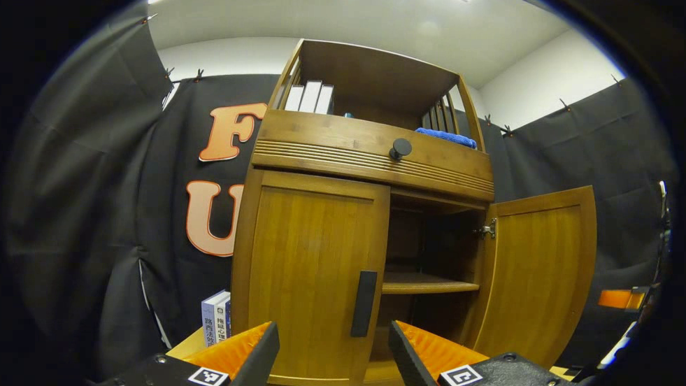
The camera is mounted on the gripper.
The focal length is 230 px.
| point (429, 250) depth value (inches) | 26.9 |
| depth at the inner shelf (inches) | 17.1 |
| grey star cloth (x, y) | No grey star cloth in view |
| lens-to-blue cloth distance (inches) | 20.1 |
